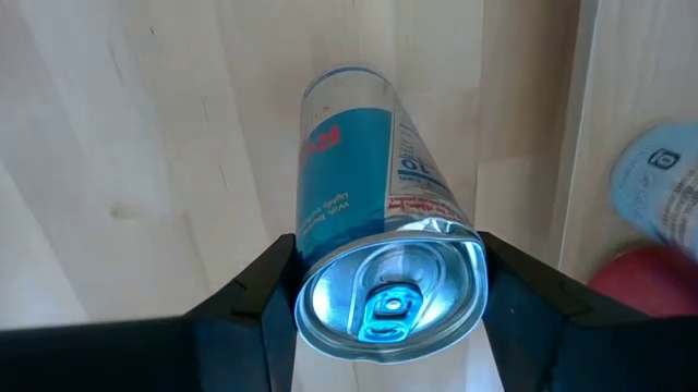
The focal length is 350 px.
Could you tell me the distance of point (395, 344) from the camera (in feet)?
0.327

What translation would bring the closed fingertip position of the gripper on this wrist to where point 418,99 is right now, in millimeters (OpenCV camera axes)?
(29, -75, 95)

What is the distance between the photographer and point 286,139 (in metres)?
0.208

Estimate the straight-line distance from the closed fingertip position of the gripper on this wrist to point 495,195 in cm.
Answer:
15.2

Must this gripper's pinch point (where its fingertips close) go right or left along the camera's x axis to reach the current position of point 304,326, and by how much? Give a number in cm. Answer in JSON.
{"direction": "left", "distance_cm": 2.2}

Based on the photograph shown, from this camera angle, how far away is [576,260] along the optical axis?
0.205m

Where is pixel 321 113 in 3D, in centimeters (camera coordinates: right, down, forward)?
(-1.1, -3.2, 13.5)

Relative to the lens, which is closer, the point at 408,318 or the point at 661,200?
the point at 408,318

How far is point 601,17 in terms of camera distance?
0.152m

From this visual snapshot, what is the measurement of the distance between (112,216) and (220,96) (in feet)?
0.345

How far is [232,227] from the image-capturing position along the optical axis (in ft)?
0.753

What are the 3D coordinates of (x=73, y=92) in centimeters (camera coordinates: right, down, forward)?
(-14.8, -5.7, 18.9)

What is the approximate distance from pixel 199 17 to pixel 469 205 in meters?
0.192

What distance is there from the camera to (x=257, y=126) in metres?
0.204

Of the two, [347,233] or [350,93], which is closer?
[347,233]

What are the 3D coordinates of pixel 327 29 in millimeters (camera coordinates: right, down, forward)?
(-11, -88, 186)

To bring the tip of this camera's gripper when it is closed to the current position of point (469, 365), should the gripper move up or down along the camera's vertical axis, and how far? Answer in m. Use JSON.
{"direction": "down", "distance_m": 0.123}

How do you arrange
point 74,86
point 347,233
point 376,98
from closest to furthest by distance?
point 347,233 < point 376,98 < point 74,86

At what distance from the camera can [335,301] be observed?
90 millimetres

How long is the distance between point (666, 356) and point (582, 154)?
15.8 centimetres

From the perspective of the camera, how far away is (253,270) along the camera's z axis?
0.081 metres

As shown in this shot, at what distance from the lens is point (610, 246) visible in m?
0.198

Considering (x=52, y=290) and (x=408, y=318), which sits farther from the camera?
(x=52, y=290)

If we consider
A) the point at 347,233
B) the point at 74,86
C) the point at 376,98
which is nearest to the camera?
the point at 347,233

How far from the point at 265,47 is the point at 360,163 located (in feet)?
0.399

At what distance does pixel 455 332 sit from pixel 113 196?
0.213 metres

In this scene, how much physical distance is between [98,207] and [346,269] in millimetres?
203
